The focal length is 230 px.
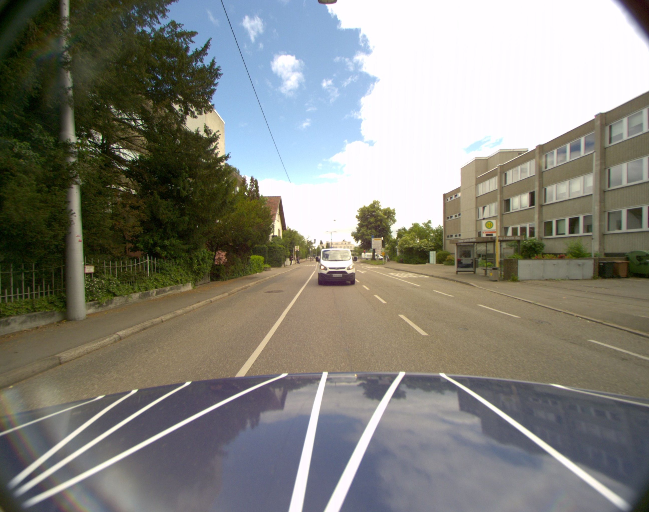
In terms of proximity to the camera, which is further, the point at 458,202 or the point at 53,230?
the point at 458,202

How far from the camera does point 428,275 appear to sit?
17214 millimetres

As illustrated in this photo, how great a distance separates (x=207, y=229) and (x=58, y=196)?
5.46 metres

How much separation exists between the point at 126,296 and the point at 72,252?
2.28 m

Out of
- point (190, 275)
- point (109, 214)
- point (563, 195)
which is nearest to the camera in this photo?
point (109, 214)

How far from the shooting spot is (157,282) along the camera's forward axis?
832 centimetres

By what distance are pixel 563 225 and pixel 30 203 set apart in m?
31.4

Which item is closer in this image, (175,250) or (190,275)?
(175,250)

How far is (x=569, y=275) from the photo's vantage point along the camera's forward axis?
11987mm

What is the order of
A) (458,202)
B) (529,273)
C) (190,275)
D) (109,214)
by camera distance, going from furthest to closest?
(458,202) > (529,273) > (190,275) > (109,214)

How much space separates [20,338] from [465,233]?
40.7 meters

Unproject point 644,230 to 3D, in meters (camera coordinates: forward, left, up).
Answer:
(15.06, -21.08, 1.84)

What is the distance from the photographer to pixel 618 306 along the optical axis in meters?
6.53

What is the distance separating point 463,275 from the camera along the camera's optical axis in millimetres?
14758

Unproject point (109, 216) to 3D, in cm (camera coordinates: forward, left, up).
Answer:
(622, 592, 114)

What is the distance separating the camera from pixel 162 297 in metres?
8.47

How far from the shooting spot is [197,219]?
32.4 feet

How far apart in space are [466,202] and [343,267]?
30.9 metres

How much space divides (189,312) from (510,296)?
1112 cm

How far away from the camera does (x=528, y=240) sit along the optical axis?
21.2 metres

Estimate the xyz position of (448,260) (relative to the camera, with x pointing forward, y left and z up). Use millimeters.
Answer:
(29173, -15672, -301)

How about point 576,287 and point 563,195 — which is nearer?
point 576,287

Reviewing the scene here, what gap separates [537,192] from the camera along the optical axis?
22303 millimetres
